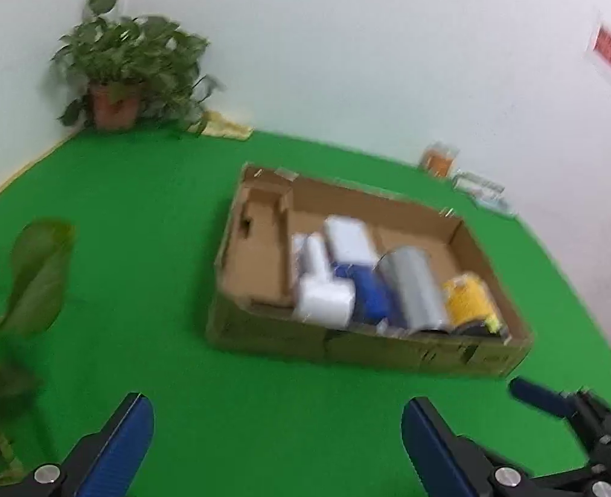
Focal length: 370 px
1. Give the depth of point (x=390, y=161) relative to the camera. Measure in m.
approximately 1.117 meters
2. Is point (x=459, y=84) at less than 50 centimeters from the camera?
no
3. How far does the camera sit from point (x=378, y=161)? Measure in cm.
approximately 108.6 centimeters
